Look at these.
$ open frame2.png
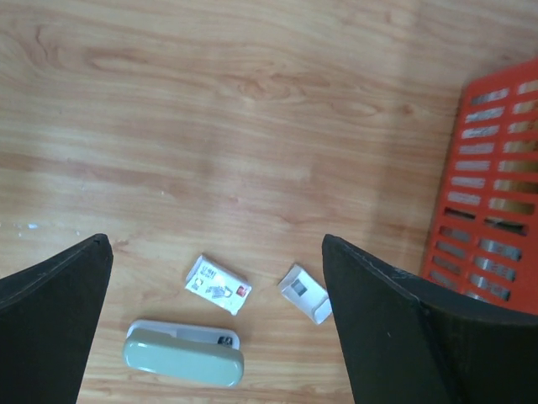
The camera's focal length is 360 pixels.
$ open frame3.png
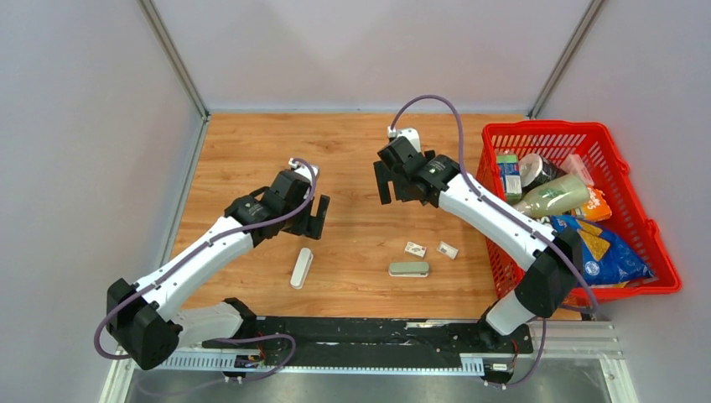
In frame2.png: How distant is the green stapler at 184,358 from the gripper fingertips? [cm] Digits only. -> 19.1
